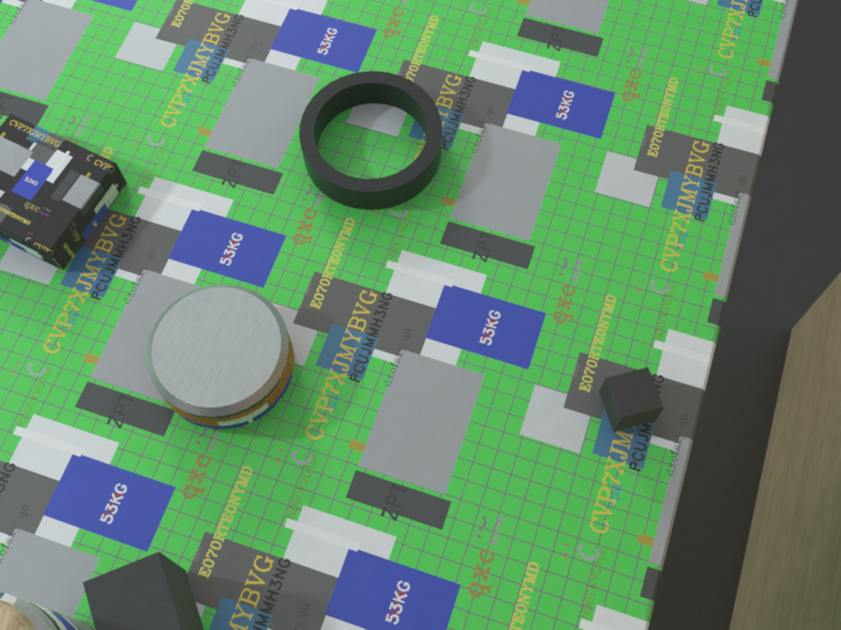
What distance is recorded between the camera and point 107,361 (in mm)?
629

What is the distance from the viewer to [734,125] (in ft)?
2.27

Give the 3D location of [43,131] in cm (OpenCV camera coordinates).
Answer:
(-25.1, -12.2, 66.5)

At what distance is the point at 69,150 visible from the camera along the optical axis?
65.9 cm

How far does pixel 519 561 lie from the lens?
57.7cm

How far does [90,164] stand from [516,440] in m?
0.33

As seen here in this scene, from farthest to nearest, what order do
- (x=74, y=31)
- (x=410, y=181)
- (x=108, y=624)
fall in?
(x=74, y=31) > (x=410, y=181) > (x=108, y=624)

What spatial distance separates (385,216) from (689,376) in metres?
0.22

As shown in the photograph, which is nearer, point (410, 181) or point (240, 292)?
point (240, 292)

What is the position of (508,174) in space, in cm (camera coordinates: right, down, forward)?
(6.0, -9.5, 67.9)

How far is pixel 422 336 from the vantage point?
0.63m

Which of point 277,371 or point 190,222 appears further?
point 190,222

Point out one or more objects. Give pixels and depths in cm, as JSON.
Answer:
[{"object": "can", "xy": [221, 356], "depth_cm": 59.2}, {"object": "box", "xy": [51, 192], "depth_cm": 64.6}]

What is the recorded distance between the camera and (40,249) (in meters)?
0.63

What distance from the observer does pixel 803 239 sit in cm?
152.7

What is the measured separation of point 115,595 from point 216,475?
10.5cm

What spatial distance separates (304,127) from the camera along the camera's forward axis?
0.67 metres

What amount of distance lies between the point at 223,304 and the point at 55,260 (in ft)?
0.40
